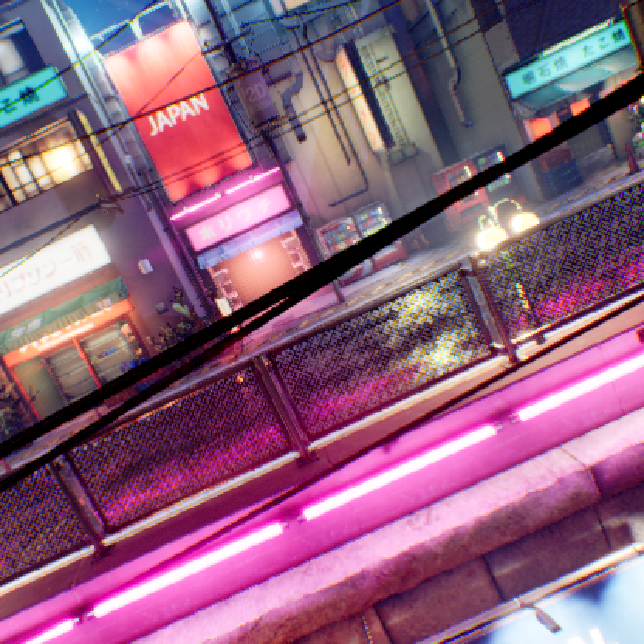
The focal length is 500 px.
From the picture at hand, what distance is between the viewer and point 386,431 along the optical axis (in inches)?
219

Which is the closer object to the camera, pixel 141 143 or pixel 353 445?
pixel 353 445

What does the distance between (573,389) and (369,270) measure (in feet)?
38.4

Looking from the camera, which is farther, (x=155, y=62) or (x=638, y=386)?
(x=155, y=62)

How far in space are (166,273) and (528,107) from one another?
11.9m

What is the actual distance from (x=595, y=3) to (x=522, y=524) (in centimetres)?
1514

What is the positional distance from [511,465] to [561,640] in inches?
59.0

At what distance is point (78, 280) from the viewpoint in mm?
14811

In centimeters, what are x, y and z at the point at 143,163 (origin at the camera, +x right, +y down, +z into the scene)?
(-584, -519, 1511)

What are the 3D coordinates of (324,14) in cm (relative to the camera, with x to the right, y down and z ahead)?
(4, -990, 1527)

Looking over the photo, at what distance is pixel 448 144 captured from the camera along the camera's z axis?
1985 cm

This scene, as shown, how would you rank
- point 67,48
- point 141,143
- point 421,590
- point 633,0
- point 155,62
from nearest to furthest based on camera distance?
point 633,0, point 421,590, point 67,48, point 155,62, point 141,143

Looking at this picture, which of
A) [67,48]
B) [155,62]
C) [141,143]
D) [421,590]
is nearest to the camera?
[421,590]

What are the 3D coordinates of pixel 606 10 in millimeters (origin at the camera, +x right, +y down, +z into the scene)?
(7807, -8764, 14325)

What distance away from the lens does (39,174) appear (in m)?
14.0

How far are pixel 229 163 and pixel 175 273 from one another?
13.8 ft

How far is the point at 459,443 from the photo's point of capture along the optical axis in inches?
209

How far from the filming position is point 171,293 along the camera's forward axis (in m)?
14.9

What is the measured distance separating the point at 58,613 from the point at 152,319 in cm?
1062

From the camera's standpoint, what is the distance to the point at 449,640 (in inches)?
190

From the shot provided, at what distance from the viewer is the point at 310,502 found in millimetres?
5398

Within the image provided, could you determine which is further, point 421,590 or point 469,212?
point 469,212

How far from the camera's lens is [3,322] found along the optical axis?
14.7 meters
